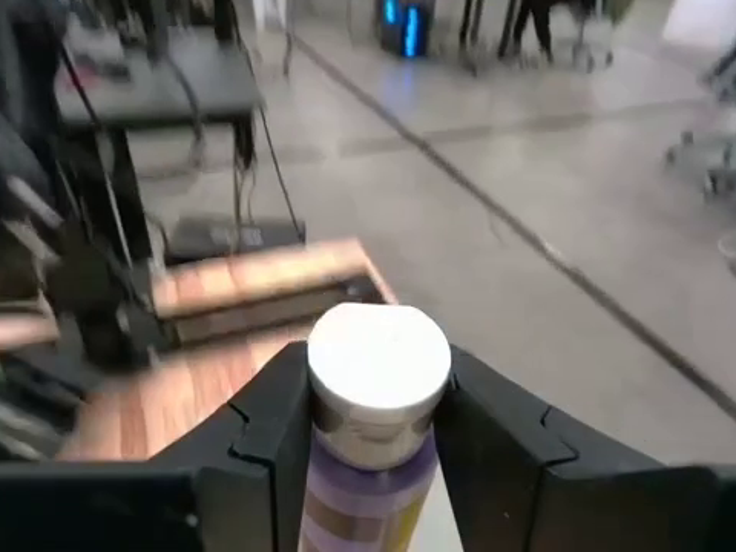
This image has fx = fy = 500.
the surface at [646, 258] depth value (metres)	2.46
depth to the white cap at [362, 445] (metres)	0.09
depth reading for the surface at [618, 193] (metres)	2.94
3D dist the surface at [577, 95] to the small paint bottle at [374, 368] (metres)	4.70
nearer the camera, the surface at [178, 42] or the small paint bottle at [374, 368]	small paint bottle at [374, 368]
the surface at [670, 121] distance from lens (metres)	3.87
